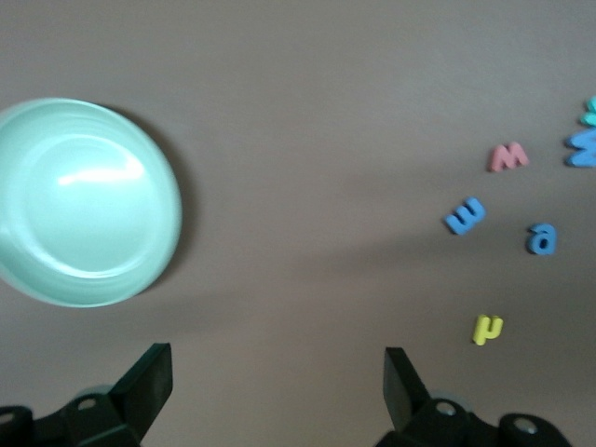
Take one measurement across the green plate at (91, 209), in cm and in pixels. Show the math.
Physical span ≈ 19.5 cm
Opposite edges: (90, 103), (90, 306)
Apparent span = 306 - 103 = 203 px
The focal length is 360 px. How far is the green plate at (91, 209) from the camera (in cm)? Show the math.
Distance = focal length × physical span / apparent span = 360 × 19.5 / 203 = 34.6 cm
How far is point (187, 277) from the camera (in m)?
0.382
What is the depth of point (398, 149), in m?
0.363
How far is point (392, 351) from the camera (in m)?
0.142
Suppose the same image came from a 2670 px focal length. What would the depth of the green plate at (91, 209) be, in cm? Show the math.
Distance = focal length × physical span / apparent span = 2670 × 19.5 / 203 = 256.5 cm
